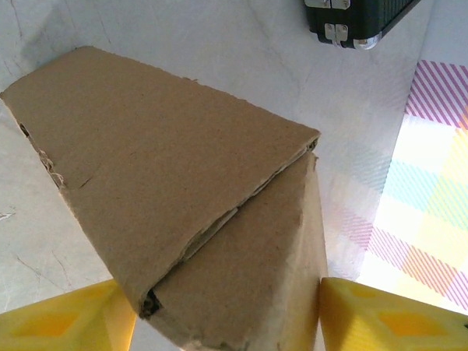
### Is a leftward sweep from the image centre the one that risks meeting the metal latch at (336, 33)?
No

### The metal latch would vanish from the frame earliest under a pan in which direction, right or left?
Left

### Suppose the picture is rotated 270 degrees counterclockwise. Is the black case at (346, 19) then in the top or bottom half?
Bottom

